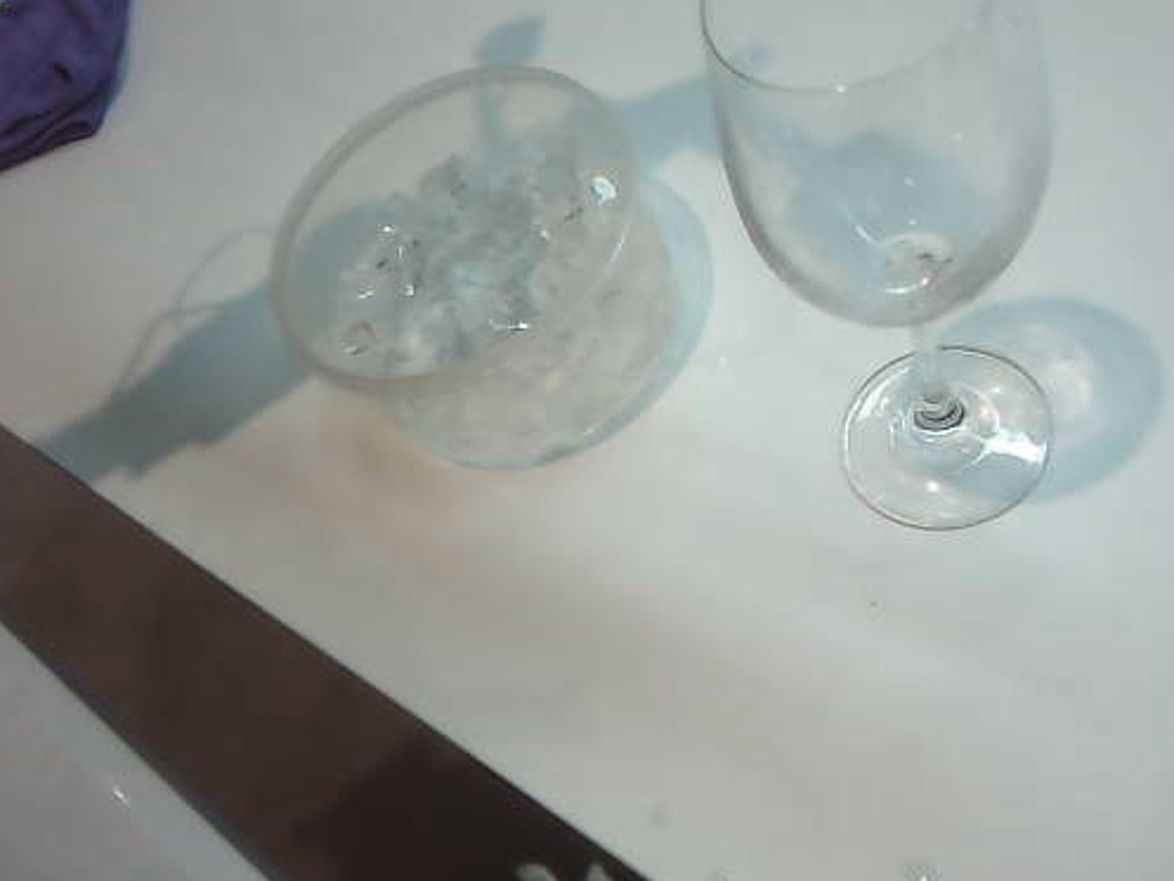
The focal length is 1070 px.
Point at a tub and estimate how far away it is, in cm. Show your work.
Location: (483, 265)
Edge pixels: (403, 96), (539, 461)
Span in pixels = sqrt((539 - 403)**2 + (461 - 96)**2) = 390 px
Real span ~ 16.2 cm
Distance from the camera = focal length * real span / span in pixels = 1070 * 16.2 / 390 = 44.4 cm
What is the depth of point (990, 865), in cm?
32.2
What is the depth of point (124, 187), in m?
0.620
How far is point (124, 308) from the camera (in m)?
0.571
